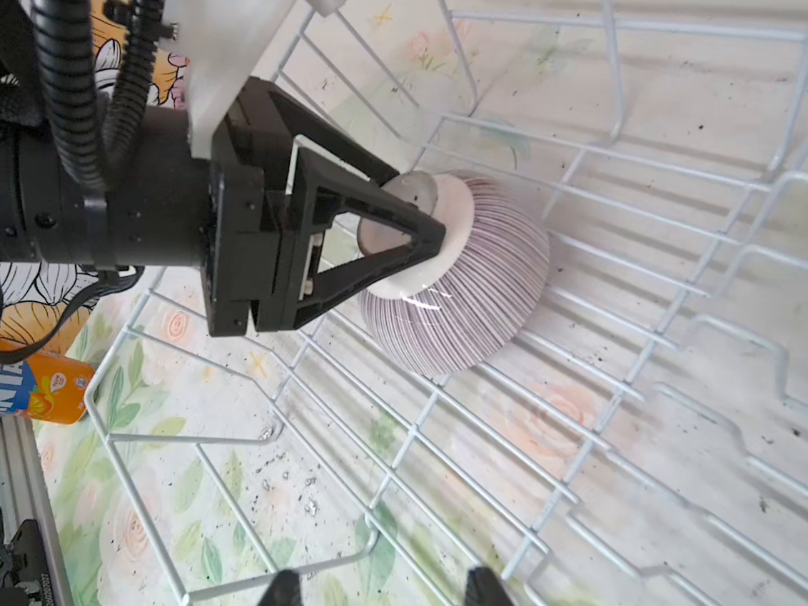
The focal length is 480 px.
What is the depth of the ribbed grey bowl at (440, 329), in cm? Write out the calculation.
Actual size ≈ 9.4 cm
Opposite edges: (400, 364), (518, 208)
Apparent size = √((518 - 400)² + (364 - 208)²) = 196 px
Distance = focal length · actual size / apparent size = 480 · 9.4 / 196 = 23.0 cm
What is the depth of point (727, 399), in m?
0.21
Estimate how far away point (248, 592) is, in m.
0.33
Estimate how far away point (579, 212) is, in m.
0.28
